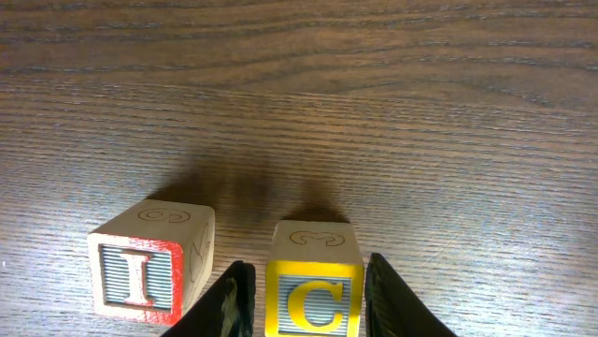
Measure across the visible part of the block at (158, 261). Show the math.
Real span ≈ 4.2 cm
Endpoints: (89, 253), (211, 268)
Span in the image = √((211 − 89)² + (268 − 253)²) = 123 px
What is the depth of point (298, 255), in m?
0.091
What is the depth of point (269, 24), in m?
0.103
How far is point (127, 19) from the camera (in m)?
0.105
